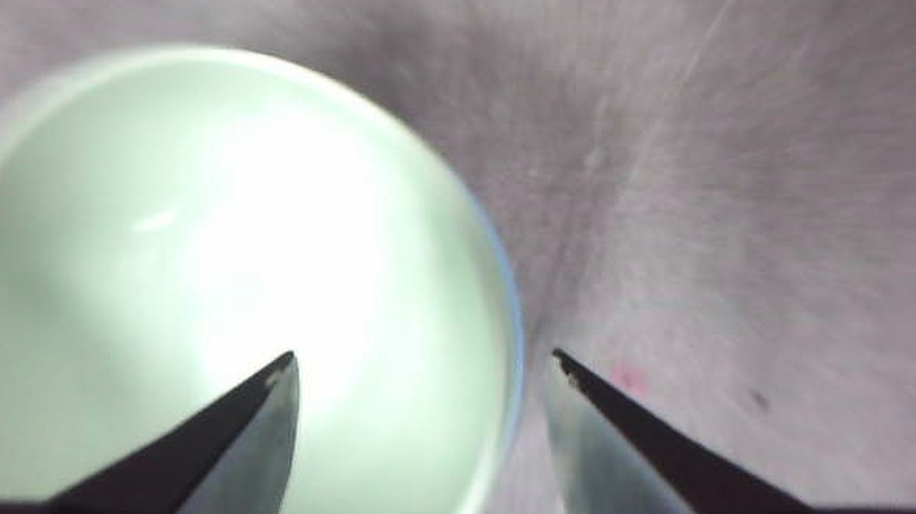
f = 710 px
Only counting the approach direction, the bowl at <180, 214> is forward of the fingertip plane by 9 centimeters.
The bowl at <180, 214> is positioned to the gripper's left.
